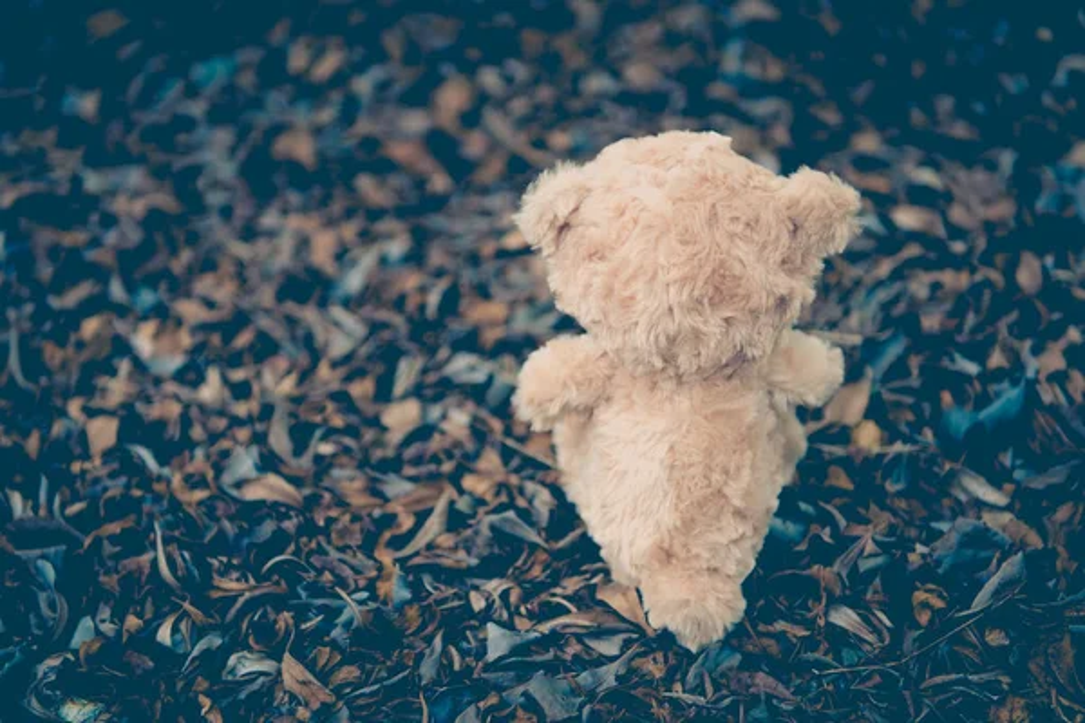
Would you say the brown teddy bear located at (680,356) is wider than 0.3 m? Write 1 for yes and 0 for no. 0
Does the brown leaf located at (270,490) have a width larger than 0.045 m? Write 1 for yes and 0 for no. 0
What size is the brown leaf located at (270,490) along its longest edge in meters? Looks like 0.04 m.
